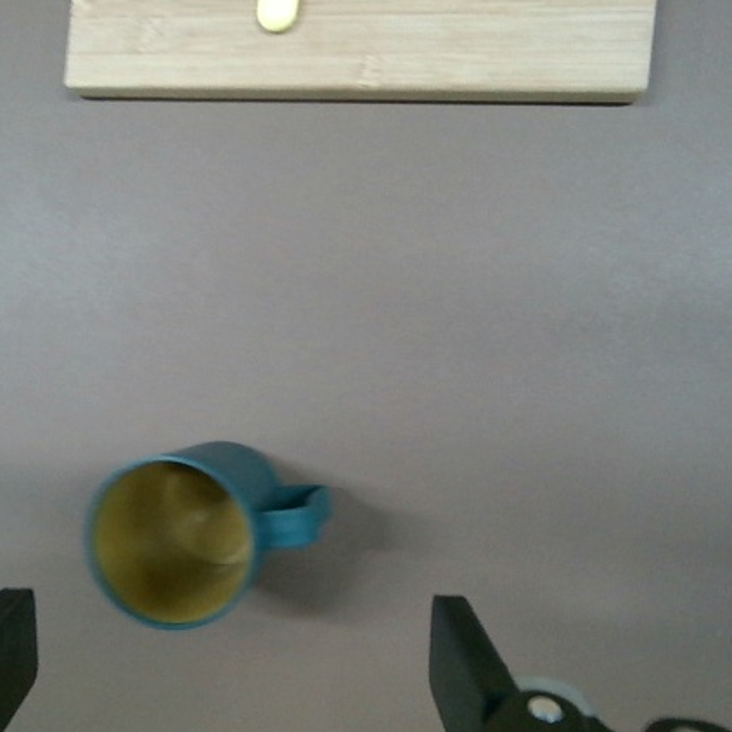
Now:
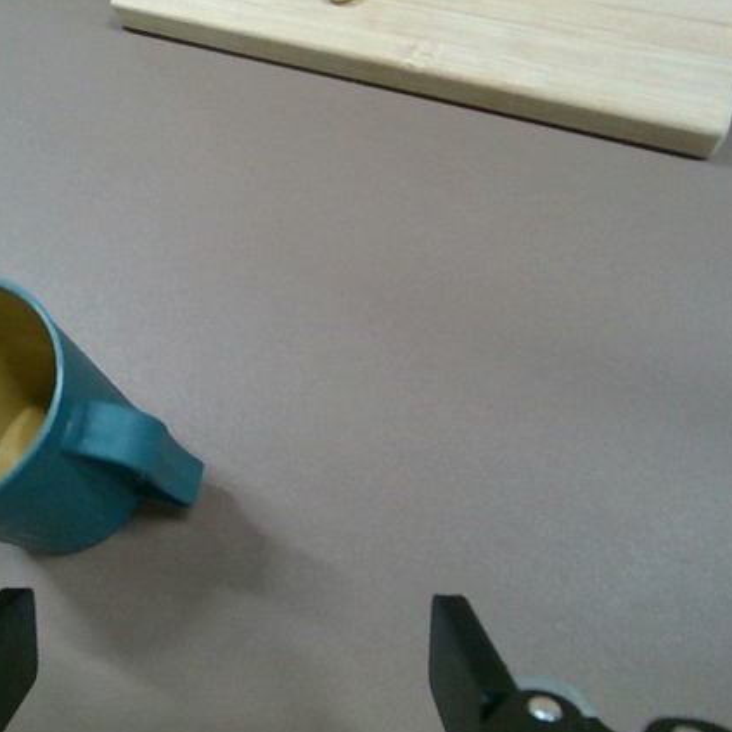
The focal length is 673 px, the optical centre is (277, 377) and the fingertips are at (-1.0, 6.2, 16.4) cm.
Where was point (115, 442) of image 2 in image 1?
[298, 534]
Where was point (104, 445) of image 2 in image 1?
[292, 538]
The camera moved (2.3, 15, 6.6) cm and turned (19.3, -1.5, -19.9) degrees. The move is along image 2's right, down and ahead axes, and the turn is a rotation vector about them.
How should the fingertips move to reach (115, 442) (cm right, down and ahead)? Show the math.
In image 1: (298, 534)
Lens distortion: small
With the camera's turn undone = (298, 534) rotated by (-19.3, 1.5, 19.9) degrees = (214, 800)
Shift in y = 800 − 442 = 358 px
Pixels from centre = 800 − 377 = 423 px
Depth = (focal length × move down − pixels from centre × move ahead) ÷ shift = (673 × 15 − 423 × 6.6) ÷ 358 = (10095 − 2791.8) ÷ 358 = 7303.2 ÷ 358 = 20.4 cm
Right of the camera = (x − centre x) × depth ÷ focal length = (115 − 277) × 20.4 ÷ 673 = -4.9 cm
Down from the camera = (y − centre y) × depth ÷ focal length = (442 − 377) × 20.4 ÷ 673 = 2.0 cm
Offset = (right, down, depth) − fingertips = (-4.9, 2.0, 20.4) − (-1.0, 6.2, 16.4) = (-3.9, -4.2, 4.0) cm
Between the fingers? no
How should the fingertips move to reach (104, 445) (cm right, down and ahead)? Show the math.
In image 1: (292, 538)
Lens distortion: small
With the camera's turn undone = (292, 538) rotated by (-19.3, 1.5, 19.9) degrees = (205, 803)
Shift in y = 803 − 445 = 358 px
Pixels from centre = 803 − 377 = 426 px
Depth = (focal length × move down − pixels from centre × move ahead) ÷ shift = (673 × 15 − 426 × 6.6) ÷ 358 = (10095 − 2811.6) ÷ 358 = 7283.4 ÷ 358 = 20.3 cm
Right of the camera = (x − centre x) × depth ÷ focal length = (104 − 277) × 20.3 ÷ 673 = -5.2 cm
Down from the camera = (y − centre y) × depth ÷ focal length = (445 − 377) × 20.3 ÷ 673 = 2.1 cm
Offset = (right, down, depth) − fingertips = (-5.2, 2.1, 20.3) − (-1.0, 6.2, 16.4) = (-4.2, -4.1, 3.9) cm
Between the fingers? no
